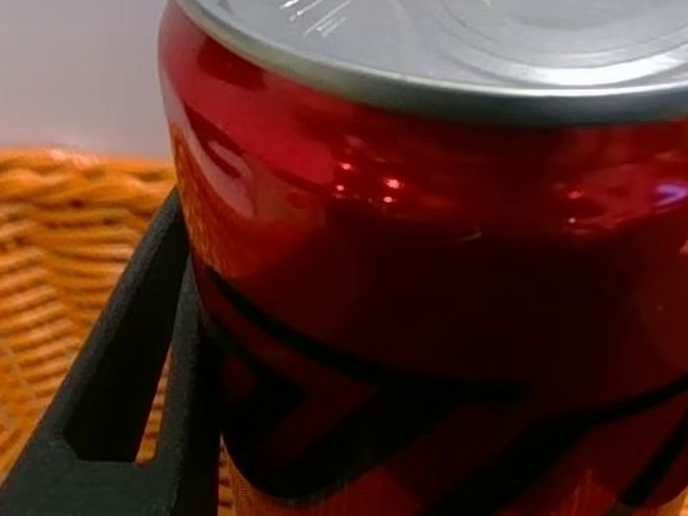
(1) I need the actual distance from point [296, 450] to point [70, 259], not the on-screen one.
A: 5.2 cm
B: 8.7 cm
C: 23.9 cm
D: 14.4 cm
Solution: D
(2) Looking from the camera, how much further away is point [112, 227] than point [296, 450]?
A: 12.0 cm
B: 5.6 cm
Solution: A
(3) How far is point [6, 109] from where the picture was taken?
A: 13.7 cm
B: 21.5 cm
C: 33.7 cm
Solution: B
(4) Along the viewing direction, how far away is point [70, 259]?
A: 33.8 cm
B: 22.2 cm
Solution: B
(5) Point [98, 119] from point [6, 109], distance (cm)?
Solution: 2.4 cm
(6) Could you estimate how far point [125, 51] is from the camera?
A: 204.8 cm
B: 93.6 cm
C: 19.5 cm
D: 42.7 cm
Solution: C
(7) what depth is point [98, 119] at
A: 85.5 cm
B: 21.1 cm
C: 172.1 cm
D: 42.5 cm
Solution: B
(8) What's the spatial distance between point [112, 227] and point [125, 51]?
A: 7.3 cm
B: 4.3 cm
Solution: B
